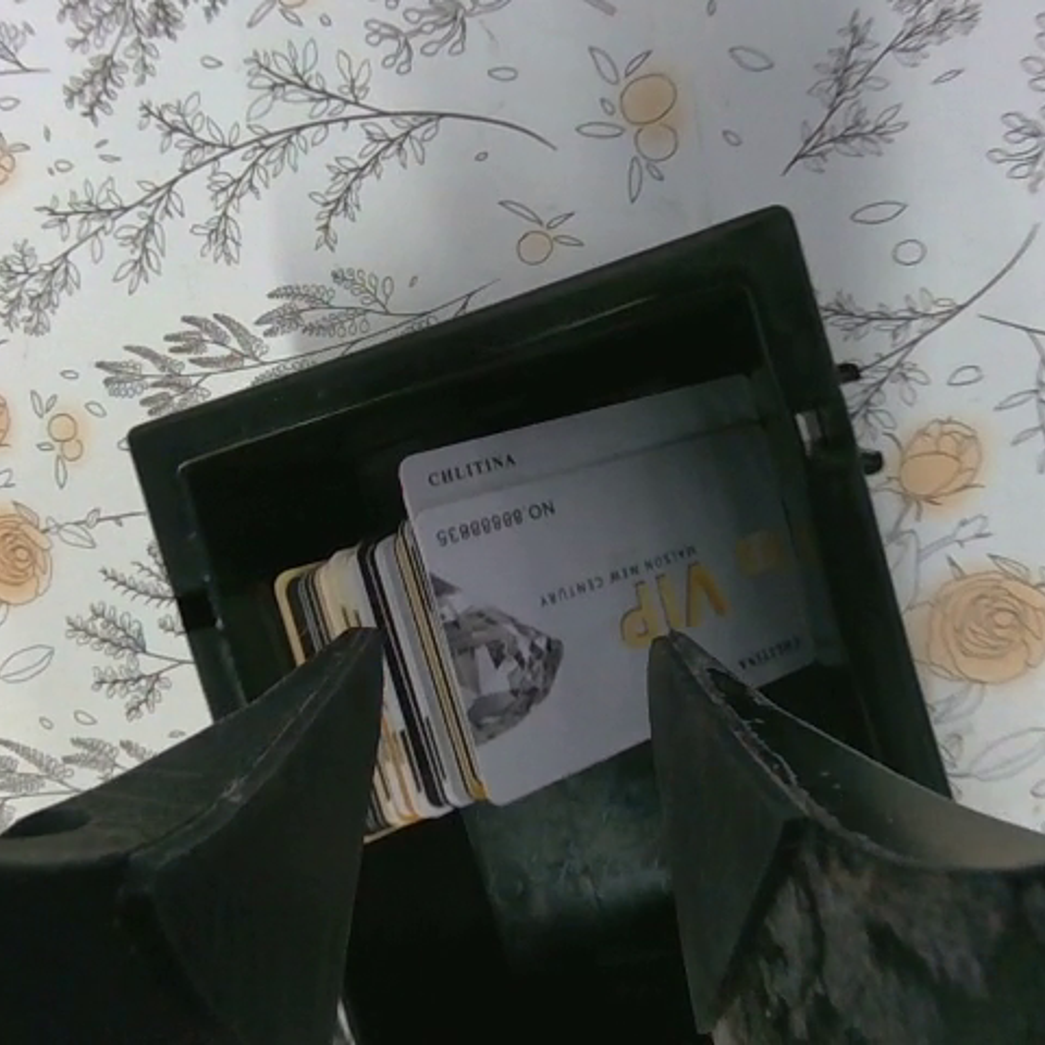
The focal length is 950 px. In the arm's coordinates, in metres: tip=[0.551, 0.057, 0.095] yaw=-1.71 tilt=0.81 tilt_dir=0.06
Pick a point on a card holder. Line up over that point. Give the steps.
Card holder: pixel (512, 898)
Going straight down, the gripper lands at: (537, 626)
Gap right in the image ≈ -0.021 m
Gap up in the image ≈ -0.084 m
Image right, in the arm's axes = (cos(yaw), sin(yaw)) = (cos(-1.71), sin(-1.71)) = (-0.139, -0.990)
Image up, in the arm's axes = (-sin(yaw), cos(yaw)) = (0.990, -0.139)
Move = gap right × image right + gap up × image up = -0.021 × (-0.139, -0.990) + (-0.084) × (0.990, -0.139) = (-0.080, 0.032) m
Target = tip + move = (0.551, 0.057) + (-0.080, 0.032) = (0.471, 0.089) m
Length of the move = √((-0.080)² + 0.032²) = 0.086 m
Lined up before the move (within 0.02 m)? 0.086 ≥ 0.02, so no
